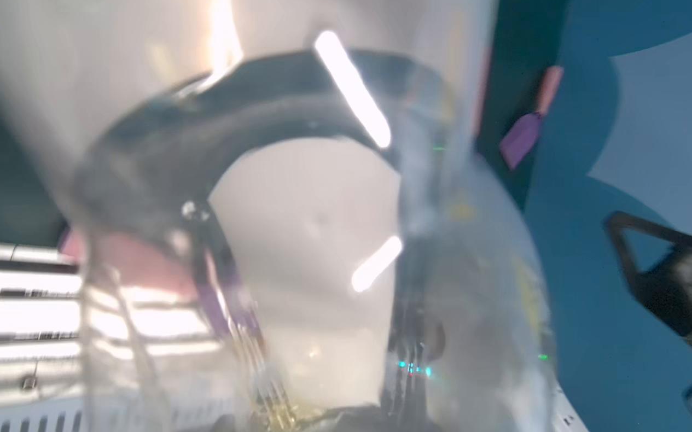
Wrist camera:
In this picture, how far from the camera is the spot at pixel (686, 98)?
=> Approximately 63.1 cm.
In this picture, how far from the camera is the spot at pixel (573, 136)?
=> Approximately 72.9 cm.
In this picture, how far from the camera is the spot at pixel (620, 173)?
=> Approximately 67.7 cm.
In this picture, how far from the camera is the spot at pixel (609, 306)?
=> Approximately 66.4 cm.
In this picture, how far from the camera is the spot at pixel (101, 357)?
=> Approximately 25.9 cm.
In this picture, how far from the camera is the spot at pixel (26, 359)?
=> Approximately 23.8 cm.
